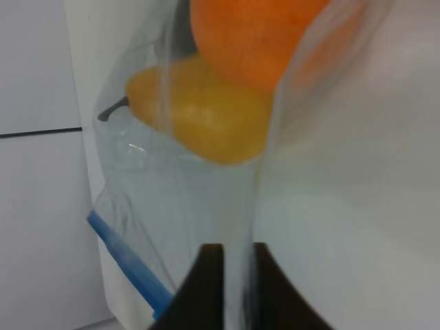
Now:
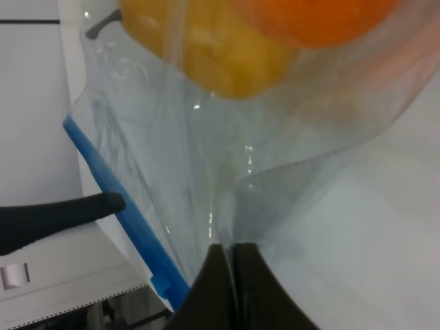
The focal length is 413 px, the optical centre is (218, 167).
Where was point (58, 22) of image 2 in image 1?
[81, 129]
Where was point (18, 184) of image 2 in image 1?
[43, 285]
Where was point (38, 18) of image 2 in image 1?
[61, 128]
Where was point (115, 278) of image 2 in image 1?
out of view
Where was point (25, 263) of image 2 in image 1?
out of view
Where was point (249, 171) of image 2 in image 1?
hidden
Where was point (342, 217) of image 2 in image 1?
[354, 310]
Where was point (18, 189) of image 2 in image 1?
[43, 290]
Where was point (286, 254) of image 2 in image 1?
out of view
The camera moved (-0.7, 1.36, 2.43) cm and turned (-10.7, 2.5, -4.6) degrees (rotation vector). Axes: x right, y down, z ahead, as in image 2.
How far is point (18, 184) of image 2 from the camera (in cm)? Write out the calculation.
Same point in image 1: (43, 285)
Lens distortion: small
Corrected for the turn = (43, 285) rotated by (10.7, -2.5, 4.6) degrees = (22, 192)
Shift in y = 192 - 184 = 8 px, too small to triangulate
Depth by eye: about 73.6 cm
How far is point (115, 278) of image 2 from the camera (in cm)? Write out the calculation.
Same point in image 1: out of view, so can't triangulate
Depth by eye: about 123.9 cm
